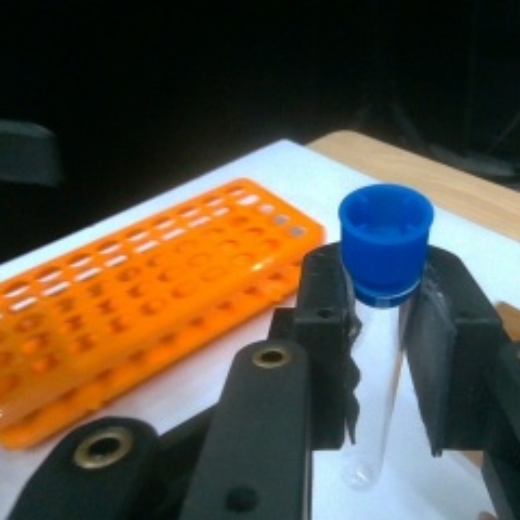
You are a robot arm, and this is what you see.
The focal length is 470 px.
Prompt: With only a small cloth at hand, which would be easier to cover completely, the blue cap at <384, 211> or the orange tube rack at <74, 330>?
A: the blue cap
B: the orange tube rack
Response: A: the blue cap

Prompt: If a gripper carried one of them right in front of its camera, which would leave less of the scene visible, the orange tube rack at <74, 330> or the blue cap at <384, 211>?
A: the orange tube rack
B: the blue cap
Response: A: the orange tube rack

